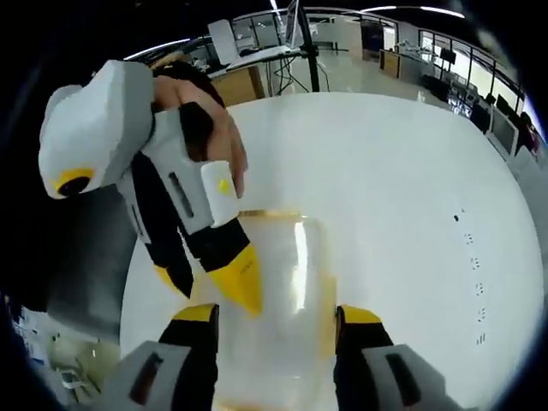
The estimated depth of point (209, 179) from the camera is 7.9 cm.
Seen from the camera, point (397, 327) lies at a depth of 14.1 cm.
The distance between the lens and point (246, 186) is 29.0 cm.
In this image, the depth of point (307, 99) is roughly 44.4 cm.
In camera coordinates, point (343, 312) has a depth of 9.3 cm.
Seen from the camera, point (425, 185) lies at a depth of 22.5 cm.
